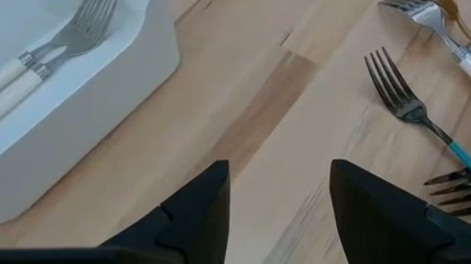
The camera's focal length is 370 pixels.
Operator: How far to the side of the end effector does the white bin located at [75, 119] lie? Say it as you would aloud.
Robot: twelve centimetres to the left
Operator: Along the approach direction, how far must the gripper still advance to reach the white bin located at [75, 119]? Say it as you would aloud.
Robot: eleven centimetres
